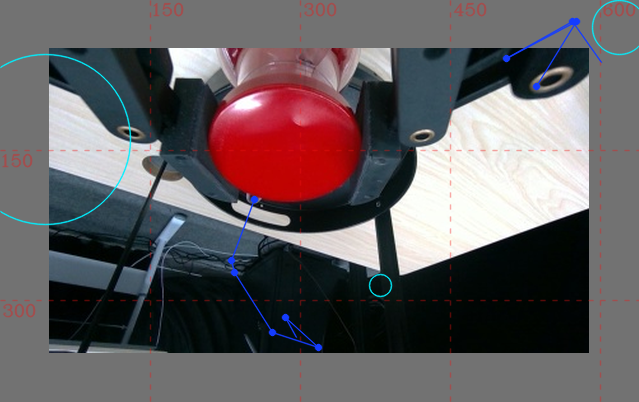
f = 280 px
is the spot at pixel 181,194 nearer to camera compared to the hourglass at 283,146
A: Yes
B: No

B

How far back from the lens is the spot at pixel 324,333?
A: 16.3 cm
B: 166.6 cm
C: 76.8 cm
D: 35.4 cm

B

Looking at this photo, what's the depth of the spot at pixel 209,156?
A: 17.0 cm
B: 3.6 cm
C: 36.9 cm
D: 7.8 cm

D

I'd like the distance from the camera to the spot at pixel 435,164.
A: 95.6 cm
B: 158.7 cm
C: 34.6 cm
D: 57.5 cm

C

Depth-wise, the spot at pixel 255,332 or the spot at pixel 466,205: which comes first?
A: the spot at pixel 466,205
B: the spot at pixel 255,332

A

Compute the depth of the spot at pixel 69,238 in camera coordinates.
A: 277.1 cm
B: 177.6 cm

B

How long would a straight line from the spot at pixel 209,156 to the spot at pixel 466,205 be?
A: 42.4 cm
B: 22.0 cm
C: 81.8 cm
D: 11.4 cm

A

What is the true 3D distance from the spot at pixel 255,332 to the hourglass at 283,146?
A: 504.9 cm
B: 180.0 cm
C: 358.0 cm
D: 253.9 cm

B

